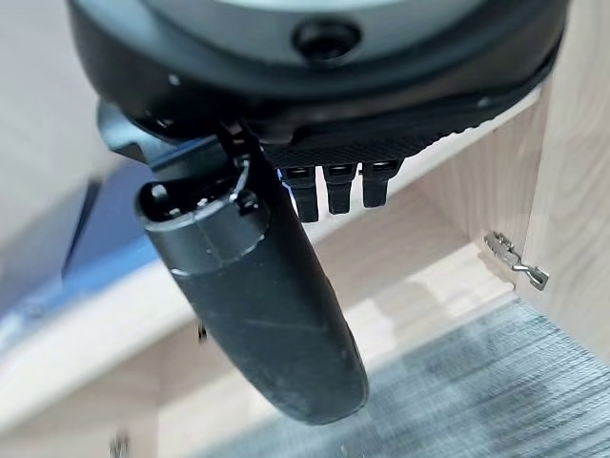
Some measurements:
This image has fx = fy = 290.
**In this picture, how far from the camera is the spot at pixel <590, 52>? Measure in inches.**
6.0

**Give me the direct distance from the spot at pixel <532, 163> to the spot at pixel <145, 55>. Measure in inches.**
11.6

**So how far away from us is the spot at pixel <482, 182> in this picture? Measure in inches.**
12.7

**Which one is less deep in the scene, the spot at pixel <577, 36> or the spot at pixel <580, 378>?**
spot at pixel <577, 36>

**What's the depth of the spot at pixel <145, 55> in this frame? Measure in inches.**
1.6

**Which is nearer to the camera, would you say: the spot at pixel <532, 163> or the spot at pixel <314, 262>?**
spot at pixel <314, 262>

